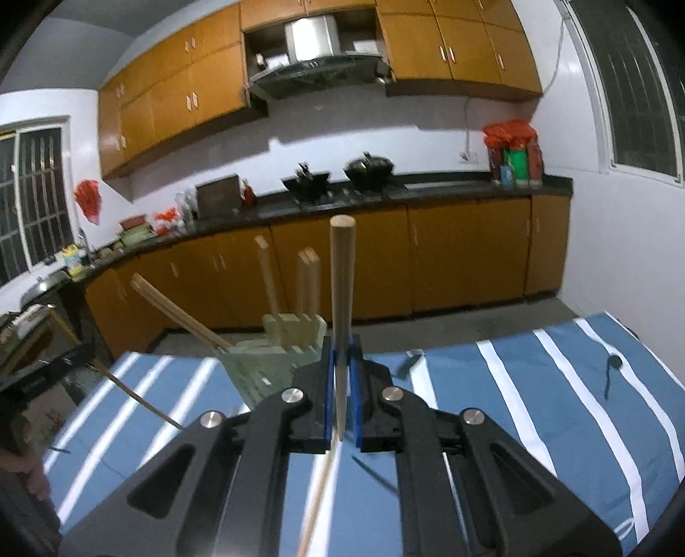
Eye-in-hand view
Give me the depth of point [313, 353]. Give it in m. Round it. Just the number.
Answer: 0.3
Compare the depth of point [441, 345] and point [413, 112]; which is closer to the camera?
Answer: point [441, 345]
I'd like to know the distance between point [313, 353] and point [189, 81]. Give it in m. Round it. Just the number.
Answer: 2.1
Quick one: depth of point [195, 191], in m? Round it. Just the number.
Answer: 1.9
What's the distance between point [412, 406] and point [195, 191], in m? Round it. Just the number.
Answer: 2.4
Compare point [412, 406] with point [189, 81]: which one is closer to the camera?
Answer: point [412, 406]
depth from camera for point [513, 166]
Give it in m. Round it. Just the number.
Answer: 1.5
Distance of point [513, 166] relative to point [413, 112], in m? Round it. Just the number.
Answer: 0.8
